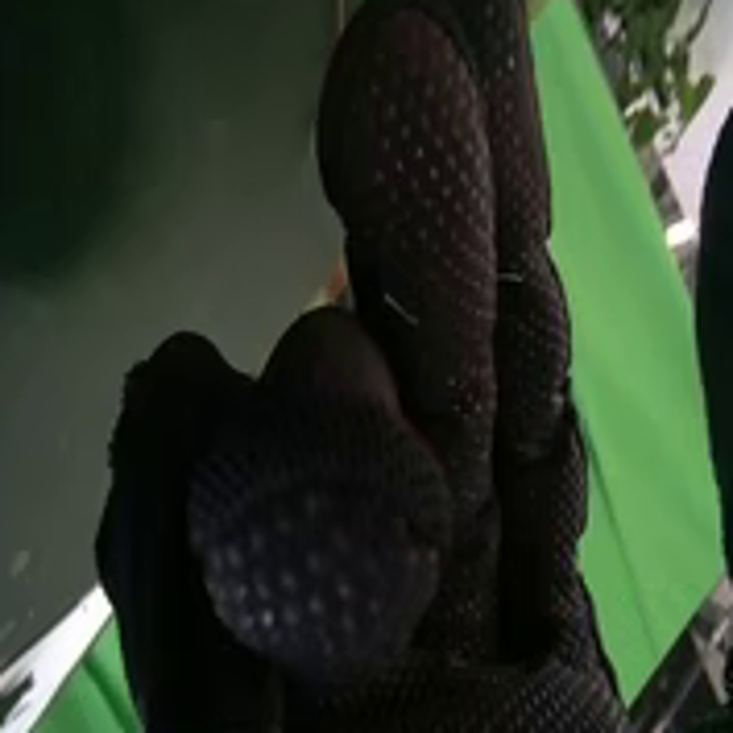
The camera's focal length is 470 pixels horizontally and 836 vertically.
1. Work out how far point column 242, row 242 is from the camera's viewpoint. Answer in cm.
15.8 cm.
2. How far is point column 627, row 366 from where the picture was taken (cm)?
127.8 cm.
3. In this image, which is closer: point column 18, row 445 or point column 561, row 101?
Point column 18, row 445.
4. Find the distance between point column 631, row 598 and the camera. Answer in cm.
128.1 cm.
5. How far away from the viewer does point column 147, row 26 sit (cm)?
7.6 cm.
